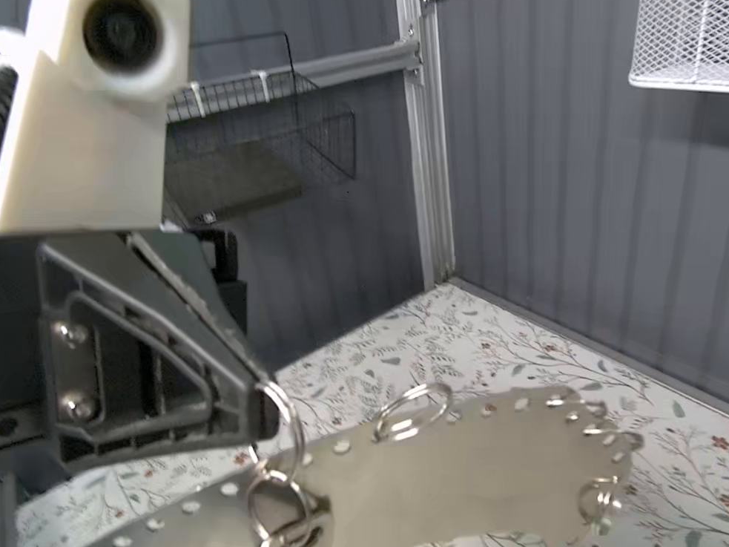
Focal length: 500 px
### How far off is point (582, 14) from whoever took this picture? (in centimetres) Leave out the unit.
59.9

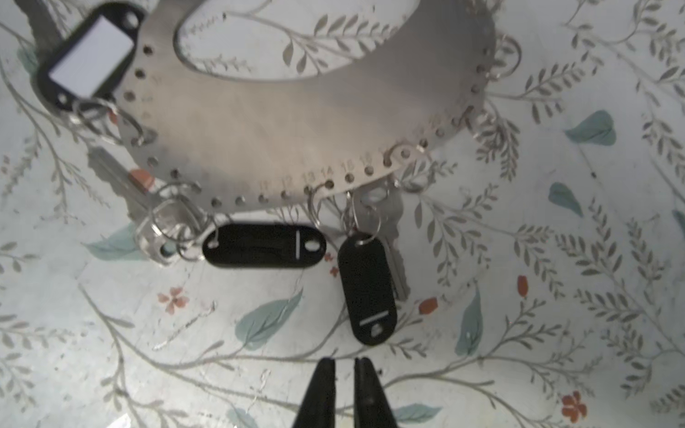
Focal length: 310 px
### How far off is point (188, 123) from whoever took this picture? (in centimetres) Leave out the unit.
13.1

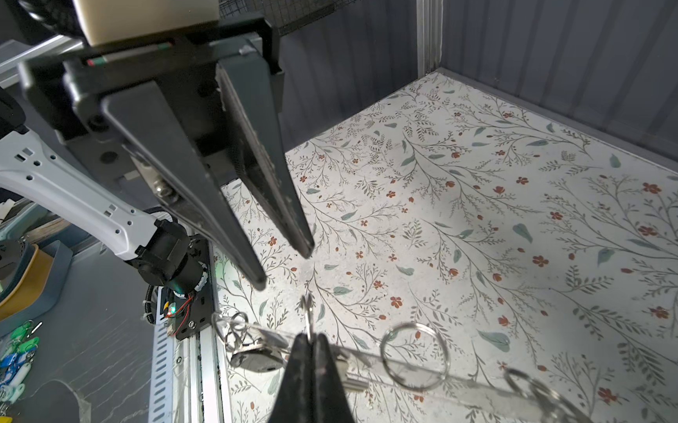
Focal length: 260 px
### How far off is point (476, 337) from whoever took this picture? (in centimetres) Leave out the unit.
35.8

